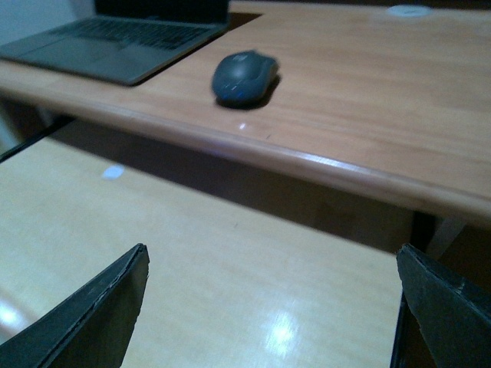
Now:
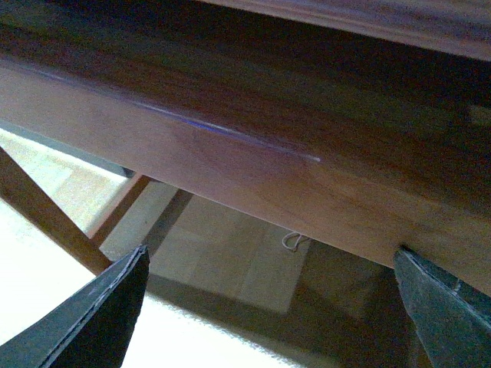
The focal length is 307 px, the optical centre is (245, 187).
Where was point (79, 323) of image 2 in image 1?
on the gripper
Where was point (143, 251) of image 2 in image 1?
on the gripper
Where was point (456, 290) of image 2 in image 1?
on the gripper
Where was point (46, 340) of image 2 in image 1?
on the gripper
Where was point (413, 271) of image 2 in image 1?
on the gripper
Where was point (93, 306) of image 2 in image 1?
on the gripper
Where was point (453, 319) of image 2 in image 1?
on the gripper
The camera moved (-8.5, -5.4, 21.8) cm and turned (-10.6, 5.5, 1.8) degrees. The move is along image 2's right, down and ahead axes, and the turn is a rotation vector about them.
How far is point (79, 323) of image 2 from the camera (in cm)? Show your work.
In image 1: it moves with the camera, so can't triangulate
Depth by eye ~ 6.6 cm
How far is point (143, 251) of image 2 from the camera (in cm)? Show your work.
In image 1: it moves with the camera, so can't triangulate
Depth by eye ~ 9.4 cm
